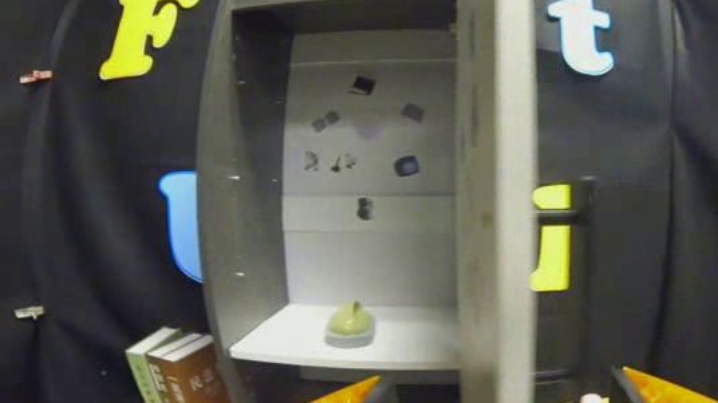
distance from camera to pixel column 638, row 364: 1005 millimetres
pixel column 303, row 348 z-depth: 606 millimetres
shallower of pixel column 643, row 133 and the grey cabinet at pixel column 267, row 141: the grey cabinet at pixel column 267, row 141
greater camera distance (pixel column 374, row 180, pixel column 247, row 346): pixel column 374, row 180
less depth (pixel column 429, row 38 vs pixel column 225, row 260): pixel column 225, row 260
